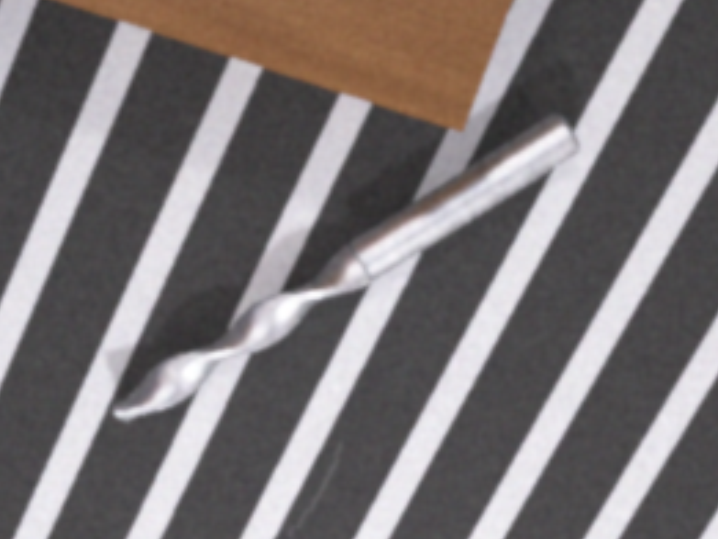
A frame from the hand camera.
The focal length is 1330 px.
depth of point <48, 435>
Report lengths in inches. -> 9.9 inches
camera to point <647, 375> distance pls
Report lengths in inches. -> 10.2 inches
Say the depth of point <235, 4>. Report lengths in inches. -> 7.8 inches
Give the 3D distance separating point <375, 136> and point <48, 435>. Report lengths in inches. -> 3.3 inches
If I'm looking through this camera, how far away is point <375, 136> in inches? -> 9.6 inches
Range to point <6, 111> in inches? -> 9.3 inches
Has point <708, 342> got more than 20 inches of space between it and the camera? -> no
